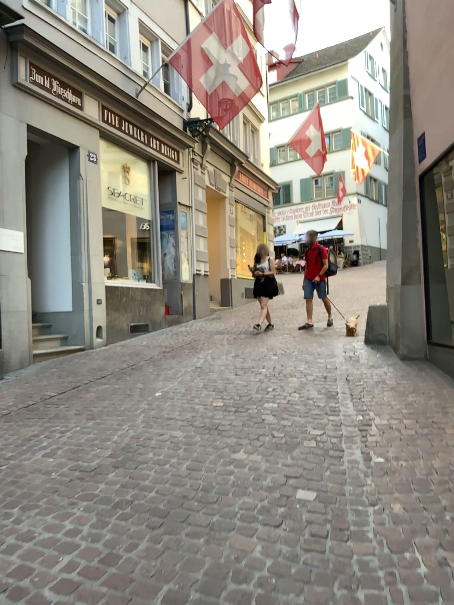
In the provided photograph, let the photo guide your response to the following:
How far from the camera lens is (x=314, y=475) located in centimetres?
287

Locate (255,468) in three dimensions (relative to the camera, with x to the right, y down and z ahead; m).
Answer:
(0.17, 1.01, 2.97)

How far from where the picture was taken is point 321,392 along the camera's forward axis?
14.6 feet

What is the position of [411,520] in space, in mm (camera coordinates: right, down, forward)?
(863, 1043, 2361)

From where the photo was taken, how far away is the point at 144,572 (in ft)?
6.57

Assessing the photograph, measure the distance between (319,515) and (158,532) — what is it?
76 centimetres

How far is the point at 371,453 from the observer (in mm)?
3111

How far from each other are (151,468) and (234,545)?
92cm

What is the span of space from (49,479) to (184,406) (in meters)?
1.45

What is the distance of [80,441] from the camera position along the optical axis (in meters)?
3.42

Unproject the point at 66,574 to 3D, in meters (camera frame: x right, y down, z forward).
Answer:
(-0.62, 1.09, 1.98)

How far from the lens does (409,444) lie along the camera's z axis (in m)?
3.22

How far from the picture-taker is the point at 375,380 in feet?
15.4

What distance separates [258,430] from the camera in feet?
11.7

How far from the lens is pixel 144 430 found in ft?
11.8
